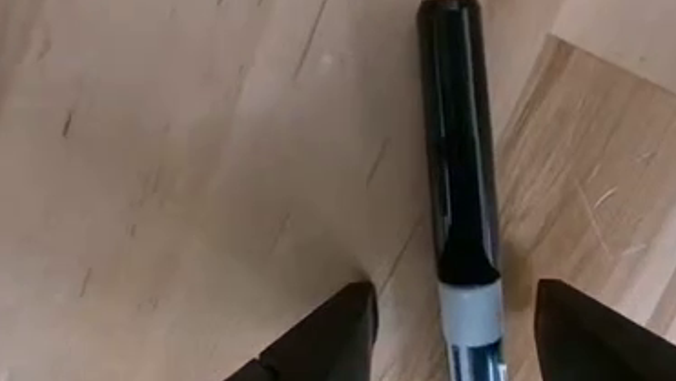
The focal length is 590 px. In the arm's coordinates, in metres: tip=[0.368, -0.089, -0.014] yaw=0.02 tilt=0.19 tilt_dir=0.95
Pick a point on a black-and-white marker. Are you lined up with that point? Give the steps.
Black-and-white marker: pixel (463, 265)
Going straight down, the gripper lands at: (460, 303)
Offset right in the image ≈ -0.003 m
Offset up in the image ≈ 0.012 m
Image right, in the arm's axes = (cos(yaw), sin(yaw)) = (cos(0.02), sin(0.02)) = (1.000, 0.020)
Image up, in the arm's axes = (-sin(yaw), cos(yaw)) = (-0.020, 1.000)
Move = offset right × image right + offset up × image up = -0.003 × (1.000, 0.020) + 0.012 × (-0.020, 1.000) = (-0.003, 0.012) m
New position = tip + move = (0.368, -0.089) + (-0.003, 0.012) = (0.365, -0.077) m
Distance to move = √((-0.003)² + 0.012²) = 0.012 m
Lined up (within 0.02 m)? 0.012 < 0.02, so yes
